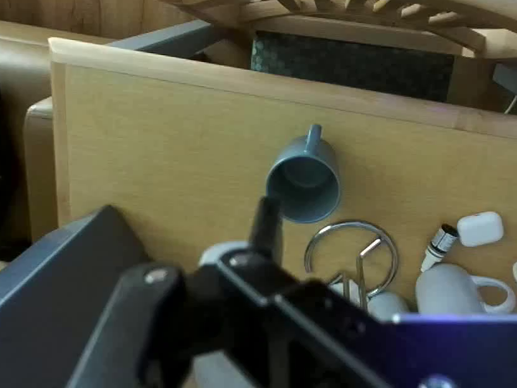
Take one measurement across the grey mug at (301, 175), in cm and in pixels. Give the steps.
Real span ≈ 9.6 cm
Opposite edges: (287, 147), (323, 219)
Span in pixels = √((323 − 287)² + (219 − 147)²) = 80 px
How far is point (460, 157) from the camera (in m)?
0.613
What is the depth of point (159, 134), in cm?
61.6
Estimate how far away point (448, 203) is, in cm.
63.7
